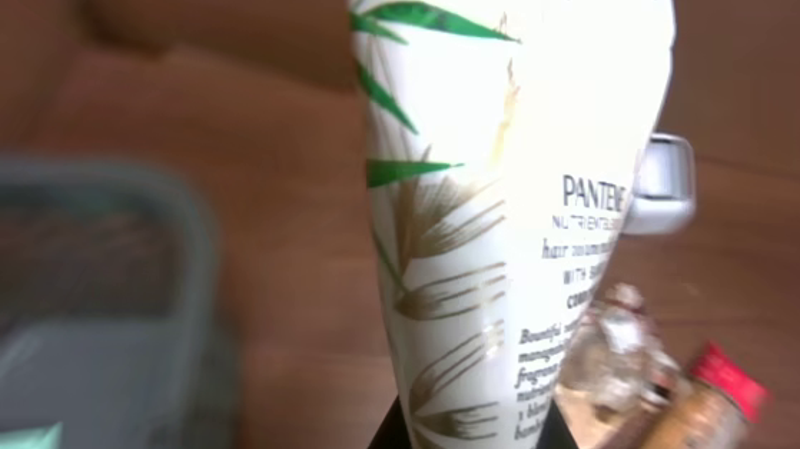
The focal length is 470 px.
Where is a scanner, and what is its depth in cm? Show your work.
Position in the image: (661, 188)
Opposite edges: (655, 233), (679, 137)
Span in the image = √((679 - 655)² + (233 - 137)²) = 99 px
True span ≈ 13.6 cm
Distance from the camera = focal length × true span / span in the image = 470 × 13.6 / 99 = 64.6 cm
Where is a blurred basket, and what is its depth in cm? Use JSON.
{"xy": [99, 275], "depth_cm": 50.0}
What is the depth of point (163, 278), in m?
0.511
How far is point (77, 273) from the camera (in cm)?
49.7
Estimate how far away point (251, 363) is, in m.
0.515
